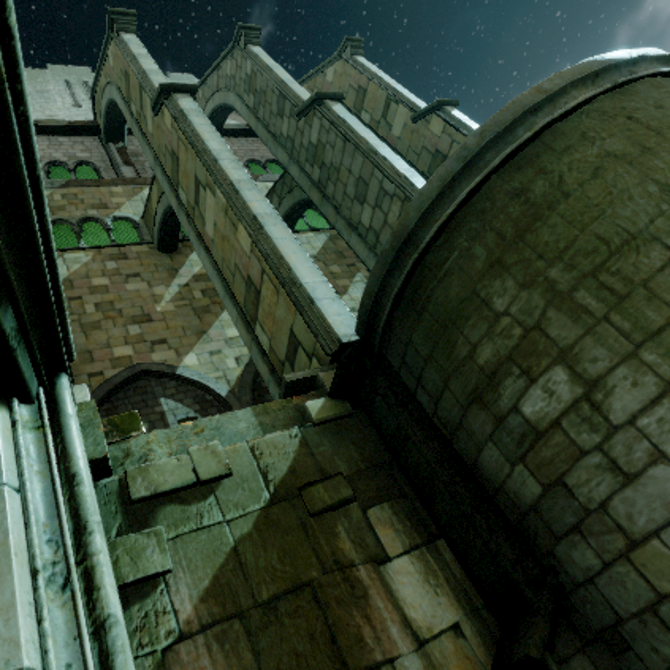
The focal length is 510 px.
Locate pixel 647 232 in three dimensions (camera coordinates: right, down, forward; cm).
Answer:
(268, -87, 446)

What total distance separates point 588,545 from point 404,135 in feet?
54.9

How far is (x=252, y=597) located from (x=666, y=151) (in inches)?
223

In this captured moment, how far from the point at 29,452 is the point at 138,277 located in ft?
50.5

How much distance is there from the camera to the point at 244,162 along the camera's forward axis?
2439 centimetres

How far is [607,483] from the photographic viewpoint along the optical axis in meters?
4.15

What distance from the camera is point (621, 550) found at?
161 inches

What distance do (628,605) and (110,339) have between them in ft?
43.3

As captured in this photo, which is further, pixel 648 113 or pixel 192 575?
pixel 648 113

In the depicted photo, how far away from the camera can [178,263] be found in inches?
668

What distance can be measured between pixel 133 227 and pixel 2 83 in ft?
61.3

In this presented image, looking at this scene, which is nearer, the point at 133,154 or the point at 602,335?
the point at 602,335

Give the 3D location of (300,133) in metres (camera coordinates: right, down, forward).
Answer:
(-1.08, -6.10, 16.02)

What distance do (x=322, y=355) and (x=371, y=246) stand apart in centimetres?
654

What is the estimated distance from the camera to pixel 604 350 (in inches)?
170

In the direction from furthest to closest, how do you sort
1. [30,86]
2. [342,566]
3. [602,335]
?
[30,86], [342,566], [602,335]

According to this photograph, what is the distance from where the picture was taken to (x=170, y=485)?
5295 mm

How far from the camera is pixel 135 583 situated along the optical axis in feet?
14.9

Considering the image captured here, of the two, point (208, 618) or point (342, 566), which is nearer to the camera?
point (208, 618)

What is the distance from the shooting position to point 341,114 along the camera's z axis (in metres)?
14.3

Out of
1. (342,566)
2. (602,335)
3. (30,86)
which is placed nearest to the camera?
(602,335)

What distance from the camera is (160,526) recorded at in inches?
194

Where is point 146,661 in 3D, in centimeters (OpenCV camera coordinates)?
(-162, 280, 413)
